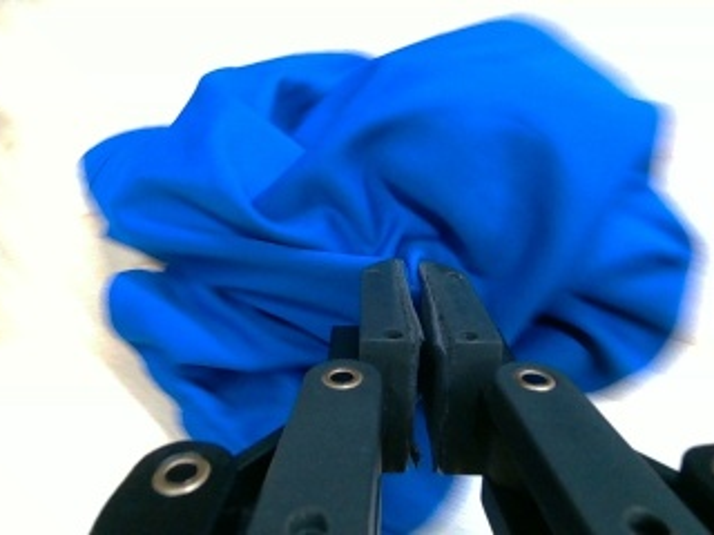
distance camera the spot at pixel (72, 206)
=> 17.6cm.
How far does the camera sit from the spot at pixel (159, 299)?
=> 12.7cm.
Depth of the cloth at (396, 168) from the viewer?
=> 12.8cm.
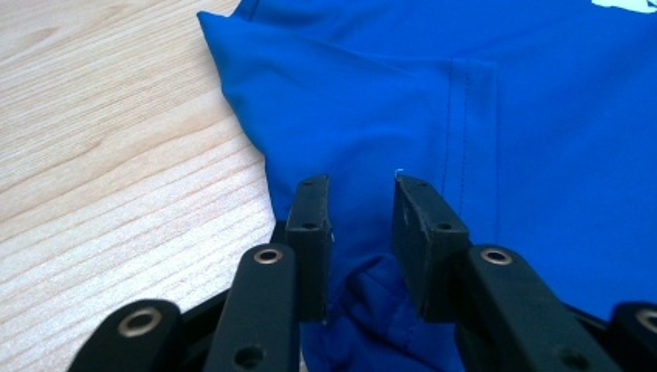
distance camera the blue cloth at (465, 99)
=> 13.5cm.
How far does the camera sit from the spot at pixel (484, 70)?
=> 14.6cm.
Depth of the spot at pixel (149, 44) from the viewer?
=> 16.9cm.
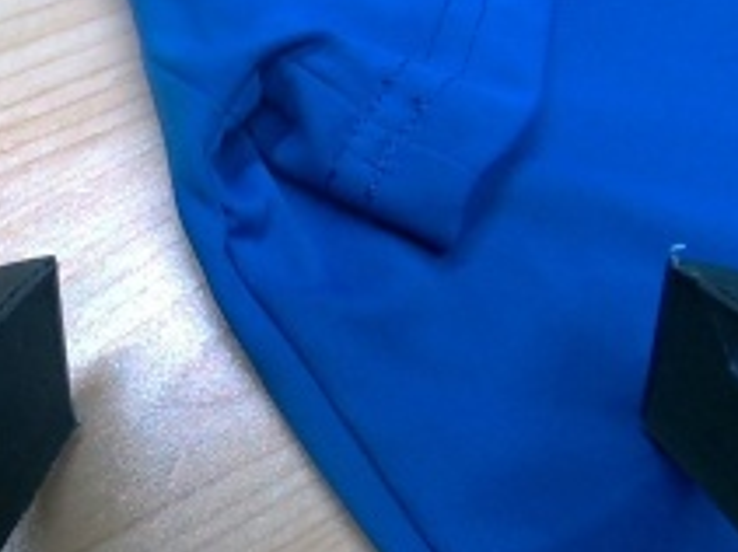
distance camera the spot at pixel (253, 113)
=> 12.0cm.
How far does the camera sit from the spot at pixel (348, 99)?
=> 11.9cm.
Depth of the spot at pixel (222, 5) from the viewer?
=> 12.6cm.
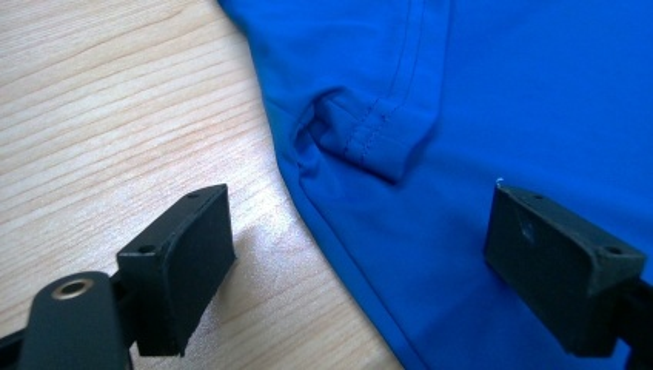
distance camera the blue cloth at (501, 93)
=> 13.6cm.
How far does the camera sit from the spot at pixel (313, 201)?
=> 11.0cm.
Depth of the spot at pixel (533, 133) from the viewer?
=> 12.6cm.
